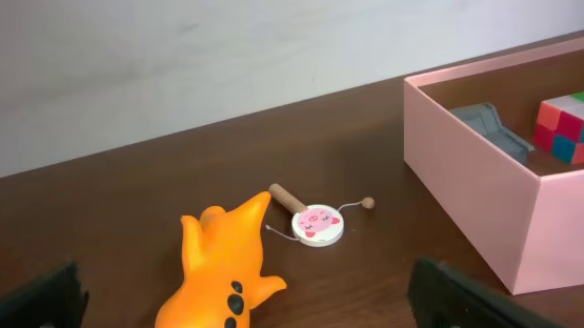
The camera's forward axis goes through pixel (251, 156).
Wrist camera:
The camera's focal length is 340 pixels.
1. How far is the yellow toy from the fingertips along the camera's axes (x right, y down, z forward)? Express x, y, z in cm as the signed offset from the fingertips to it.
(-2.9, 6.7, 12.1)
